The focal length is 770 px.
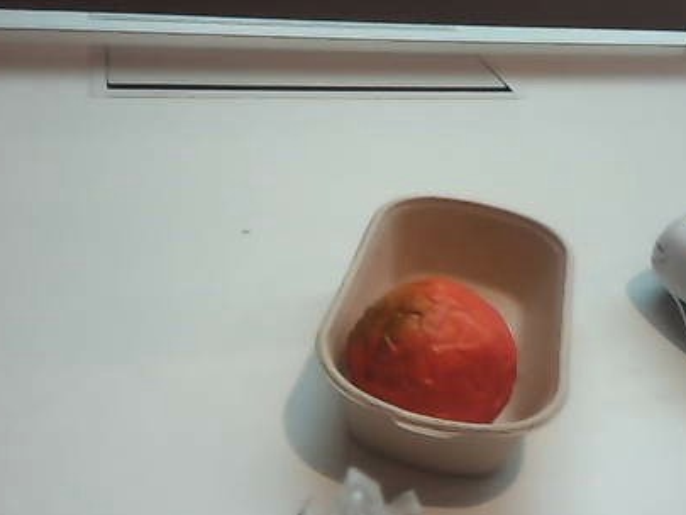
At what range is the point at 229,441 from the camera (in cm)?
35.1

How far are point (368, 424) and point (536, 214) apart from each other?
27.7cm

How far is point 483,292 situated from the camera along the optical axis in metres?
0.457

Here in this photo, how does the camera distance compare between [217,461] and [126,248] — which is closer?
[217,461]

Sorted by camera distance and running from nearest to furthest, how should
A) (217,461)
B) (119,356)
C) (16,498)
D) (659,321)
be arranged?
(16,498)
(217,461)
(119,356)
(659,321)

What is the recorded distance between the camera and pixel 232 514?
319 mm

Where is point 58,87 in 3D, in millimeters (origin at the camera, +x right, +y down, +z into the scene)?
(-229, -138, 645)

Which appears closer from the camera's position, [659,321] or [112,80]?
[659,321]

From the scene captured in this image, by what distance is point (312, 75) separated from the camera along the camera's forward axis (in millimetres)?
723

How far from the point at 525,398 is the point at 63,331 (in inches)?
9.24

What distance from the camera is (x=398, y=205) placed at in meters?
0.445

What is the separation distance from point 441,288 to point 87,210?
261 millimetres

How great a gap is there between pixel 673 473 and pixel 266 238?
27.1cm

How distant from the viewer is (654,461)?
0.361 metres

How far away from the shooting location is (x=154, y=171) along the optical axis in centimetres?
54.5

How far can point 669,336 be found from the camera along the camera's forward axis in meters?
0.443

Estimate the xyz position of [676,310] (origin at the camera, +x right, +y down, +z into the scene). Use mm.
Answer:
(207, 33, 465)

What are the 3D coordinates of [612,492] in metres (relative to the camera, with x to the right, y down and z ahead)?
(0.123, 0.107, 0.344)

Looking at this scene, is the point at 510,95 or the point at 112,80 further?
the point at 510,95

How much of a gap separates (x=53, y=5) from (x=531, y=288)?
20.69 inches

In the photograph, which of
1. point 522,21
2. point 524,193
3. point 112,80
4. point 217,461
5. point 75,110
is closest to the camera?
point 217,461

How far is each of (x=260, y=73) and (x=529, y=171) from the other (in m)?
0.269

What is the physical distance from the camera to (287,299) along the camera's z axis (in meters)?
0.441
